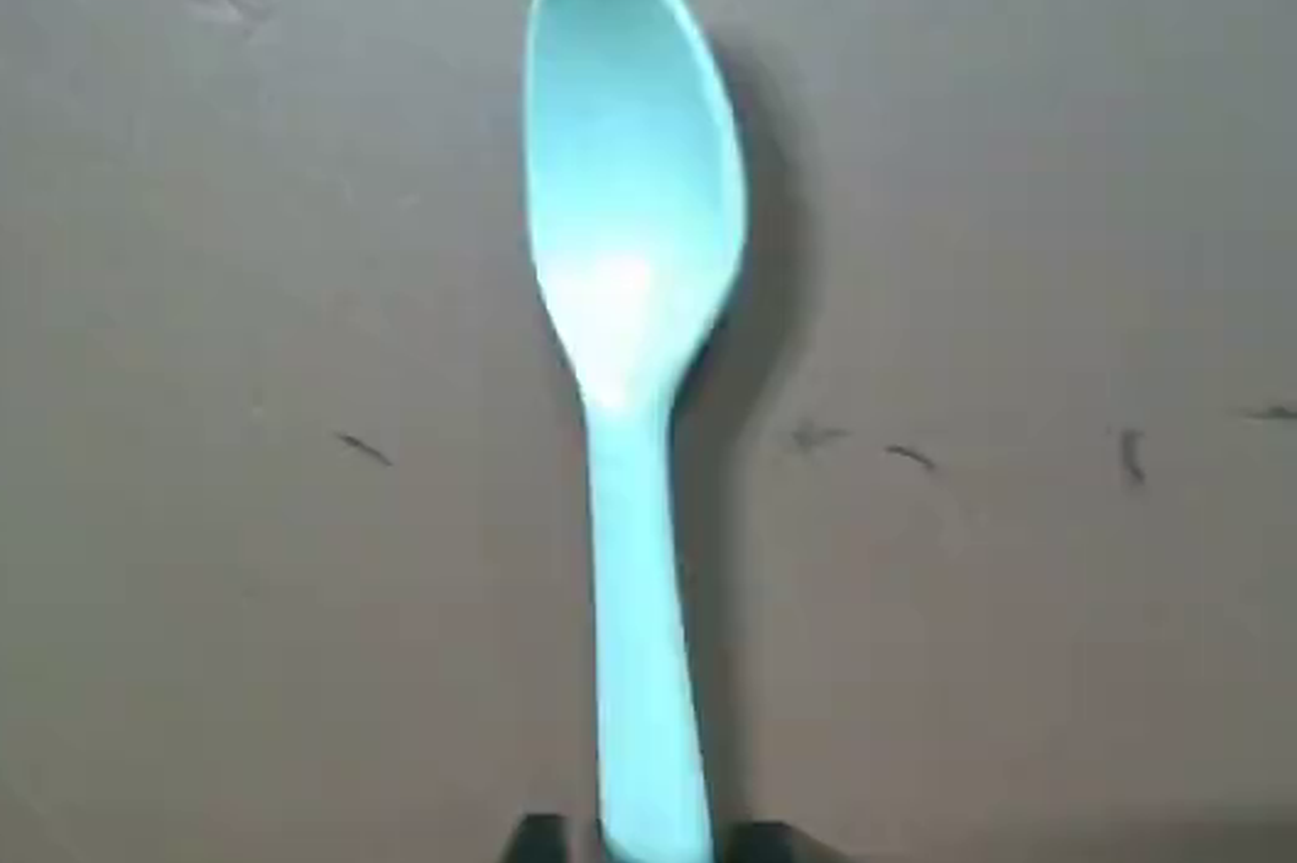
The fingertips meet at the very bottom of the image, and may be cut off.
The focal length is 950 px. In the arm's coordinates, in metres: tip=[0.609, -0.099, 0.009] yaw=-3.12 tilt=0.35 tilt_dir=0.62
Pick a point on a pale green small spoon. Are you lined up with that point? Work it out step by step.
Pale green small spoon: at (636, 425)
Where the gripper would land: (664, 861)
Error right in the picture ~ 0.002 m
Error up in the picture ~ 0.075 m
Picture right, in the arm's axes = (cos(yaw), sin(yaw)) = (cos(-3.12), sin(-3.12)) = (-1.000, -0.022)
Picture up, in the arm's axes = (-sin(yaw), cos(yaw)) = (0.022, -1.000)
Move = error right * picture right + error up * picture up = 0.002 * (-1.000, -0.022) + 0.075 * (0.022, -1.000) = (0.000, -0.075) m
Goal = tip + move = (0.609, -0.099) + (0.000, -0.075) = (0.609, -0.174) m
Length of the move = sqrt(0.000**2 + (-0.075)**2) = 0.075 m
Lined up (within 0.02 m)? 0.075 >= 0.02, so no
